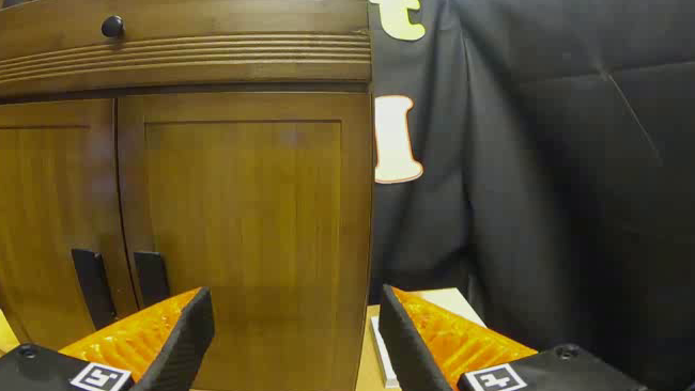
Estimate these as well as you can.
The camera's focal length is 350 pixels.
1. What distance separates pixel (385,217) from the camera? Measure in inches. Return JSON.
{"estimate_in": 44.2}
2. Depth estimate for pixel (218,271), please. Measure in inches. Return JSON.
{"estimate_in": 14.4}
3. What distance is pixel (27,230) from the camera at? Measure in inches. Return JSON.
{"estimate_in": 11.9}
4. Give me the range from the camera to pixel (475,255). Measure in inches. Return JSON.
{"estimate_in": 41.3}
5. Please estimate how far pixel (475,255) lies from pixel (385,217). Measure in inches. Return JSON.
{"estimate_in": 13.1}
6. Which is at a greater distance from the camera, pixel (448,82) or pixel (114,69)? Return JSON.
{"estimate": "pixel (448,82)"}
